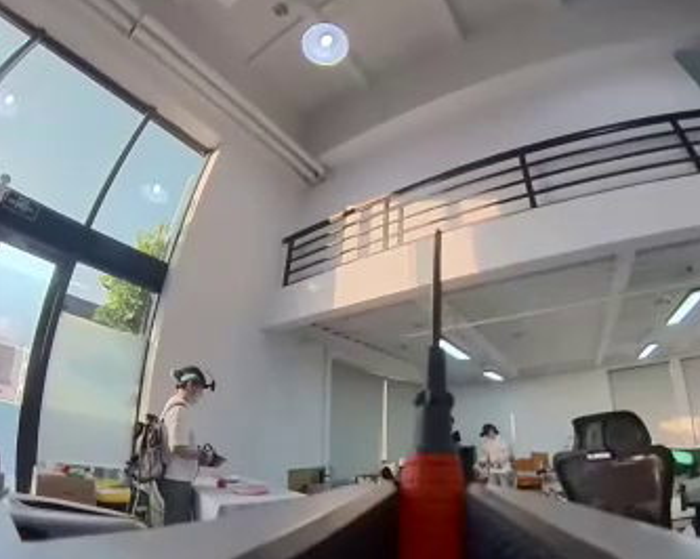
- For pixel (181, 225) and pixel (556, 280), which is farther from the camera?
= pixel (181, 225)
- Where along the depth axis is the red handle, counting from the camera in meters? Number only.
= 0.08
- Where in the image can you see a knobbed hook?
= No knobbed hook visible
